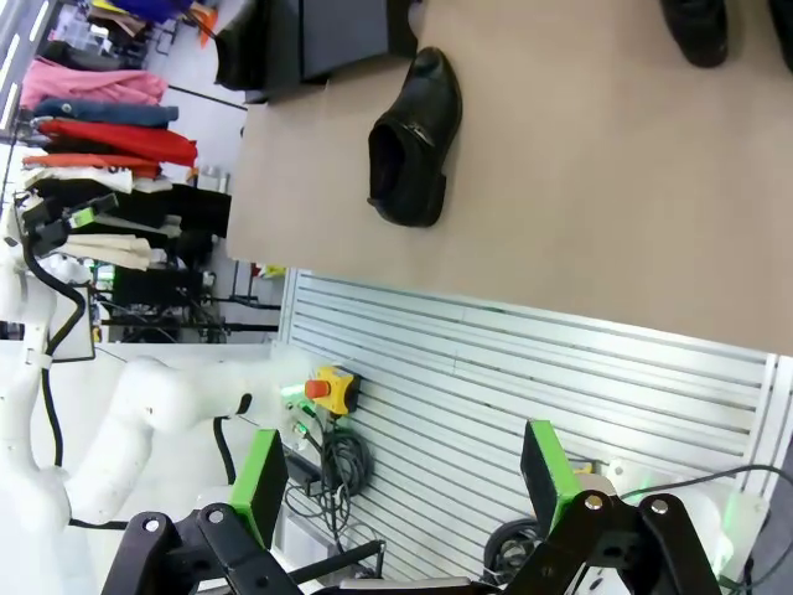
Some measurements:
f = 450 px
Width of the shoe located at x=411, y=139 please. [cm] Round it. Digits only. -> 11
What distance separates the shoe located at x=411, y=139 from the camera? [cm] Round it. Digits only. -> 54
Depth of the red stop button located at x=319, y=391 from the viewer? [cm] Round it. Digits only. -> 84
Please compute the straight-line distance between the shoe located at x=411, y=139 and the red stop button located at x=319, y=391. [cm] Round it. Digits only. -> 51
